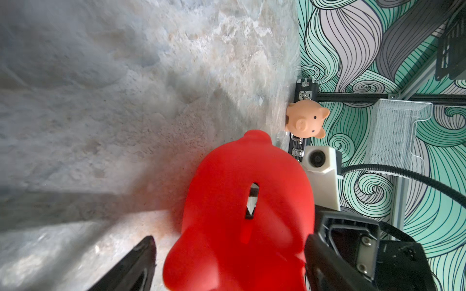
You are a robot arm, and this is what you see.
<question>To point the jaws dead-on at the red piggy bank at (237, 250), how much should they move horizontally and vertically in the tool frame?</question>
<answer>Translate 0.4 centimetres to the right and 0.2 centimetres down.</answer>
<question>How much approach distance remains between the fingertips and the peach-pink piggy bank at (306, 114)?</question>
<answer>It's 38.3 centimetres.</answer>
<question>does the gripper need to shift right to line up with the peach-pink piggy bank at (306, 114)</question>
<answer>yes</answer>
